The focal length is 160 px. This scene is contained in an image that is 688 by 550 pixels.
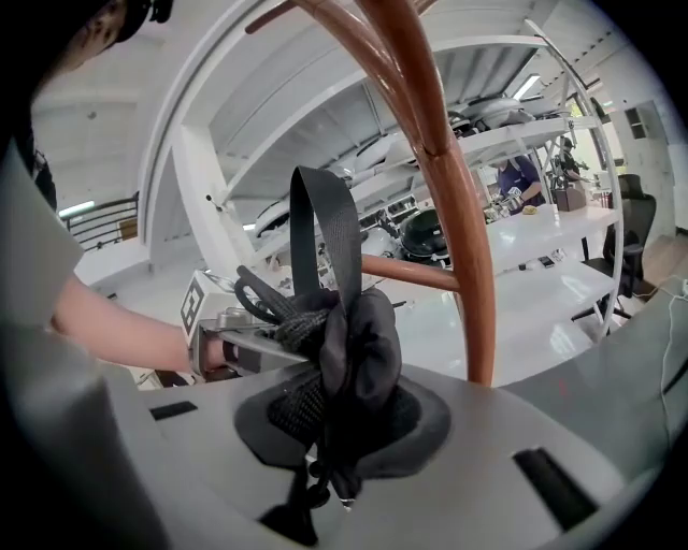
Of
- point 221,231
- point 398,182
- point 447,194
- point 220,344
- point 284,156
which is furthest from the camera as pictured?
point 221,231

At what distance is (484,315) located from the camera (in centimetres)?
11.3

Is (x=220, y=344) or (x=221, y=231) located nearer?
(x=220, y=344)

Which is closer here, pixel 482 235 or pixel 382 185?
pixel 482 235

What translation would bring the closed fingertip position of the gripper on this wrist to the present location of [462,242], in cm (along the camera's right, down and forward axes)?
(9.1, -7.9, -0.4)

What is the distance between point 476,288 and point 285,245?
0.839m

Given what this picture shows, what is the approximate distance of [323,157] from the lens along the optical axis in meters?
1.037

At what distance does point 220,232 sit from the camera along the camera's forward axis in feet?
3.004

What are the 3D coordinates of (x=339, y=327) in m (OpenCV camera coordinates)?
(-0.004, 0.029, 0.093)

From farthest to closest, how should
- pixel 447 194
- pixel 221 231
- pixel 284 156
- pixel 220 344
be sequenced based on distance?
pixel 221 231 > pixel 284 156 > pixel 220 344 > pixel 447 194

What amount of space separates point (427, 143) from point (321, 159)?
1.282 metres

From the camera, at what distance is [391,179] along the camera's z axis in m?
0.512

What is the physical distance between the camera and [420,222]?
0.743 metres

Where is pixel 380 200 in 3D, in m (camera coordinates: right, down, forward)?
(0.244, -0.563, 1.103)

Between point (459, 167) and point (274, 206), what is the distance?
1.074m

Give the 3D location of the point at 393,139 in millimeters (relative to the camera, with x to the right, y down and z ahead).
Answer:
(212, -619, 582)

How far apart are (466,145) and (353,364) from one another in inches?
27.31

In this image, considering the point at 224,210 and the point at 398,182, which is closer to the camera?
the point at 398,182

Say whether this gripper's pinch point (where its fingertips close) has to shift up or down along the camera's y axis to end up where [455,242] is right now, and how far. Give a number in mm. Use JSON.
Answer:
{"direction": "up", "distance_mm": 80}

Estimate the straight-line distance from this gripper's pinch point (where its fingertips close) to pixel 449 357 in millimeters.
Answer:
851

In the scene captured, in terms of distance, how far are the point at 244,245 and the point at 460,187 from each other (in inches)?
49.23

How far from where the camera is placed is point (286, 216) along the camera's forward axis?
96.4 cm

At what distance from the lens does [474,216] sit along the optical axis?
9.1cm

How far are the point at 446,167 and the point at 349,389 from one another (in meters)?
0.151

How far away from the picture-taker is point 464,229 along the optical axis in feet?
0.319

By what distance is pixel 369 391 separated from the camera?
76 mm

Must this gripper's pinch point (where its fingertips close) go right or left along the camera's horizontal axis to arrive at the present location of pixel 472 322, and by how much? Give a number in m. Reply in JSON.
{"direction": "right", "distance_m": 0.119}
